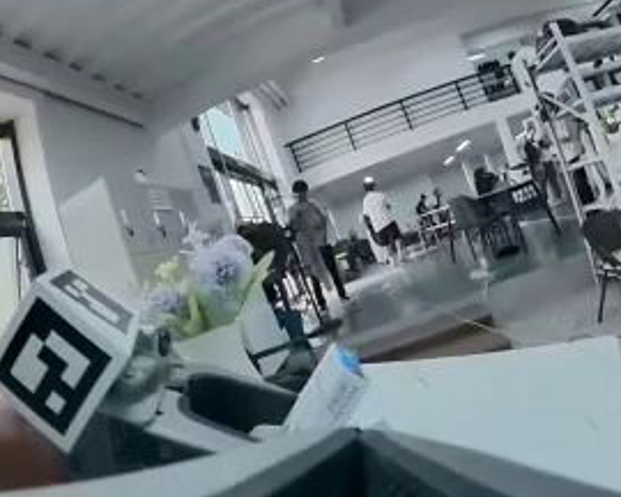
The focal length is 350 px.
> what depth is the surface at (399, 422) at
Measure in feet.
Around 1.9 feet
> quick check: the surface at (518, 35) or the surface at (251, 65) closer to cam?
The surface at (251, 65)
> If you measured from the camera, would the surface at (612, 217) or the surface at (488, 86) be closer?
The surface at (612, 217)
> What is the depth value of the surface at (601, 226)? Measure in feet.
Around 5.8 feet
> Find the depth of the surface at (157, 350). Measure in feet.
Around 0.7 feet
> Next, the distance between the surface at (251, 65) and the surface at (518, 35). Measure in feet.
Around 12.6 feet
